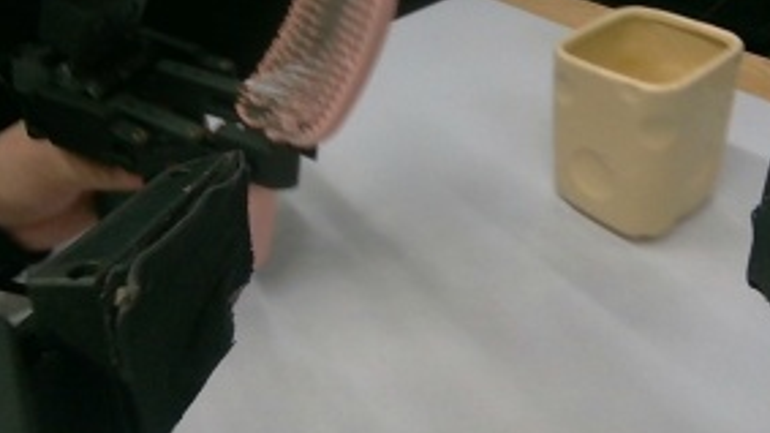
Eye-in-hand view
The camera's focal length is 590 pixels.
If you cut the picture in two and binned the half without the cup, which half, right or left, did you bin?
left

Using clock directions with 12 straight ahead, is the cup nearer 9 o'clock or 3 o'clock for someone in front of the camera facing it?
9 o'clock

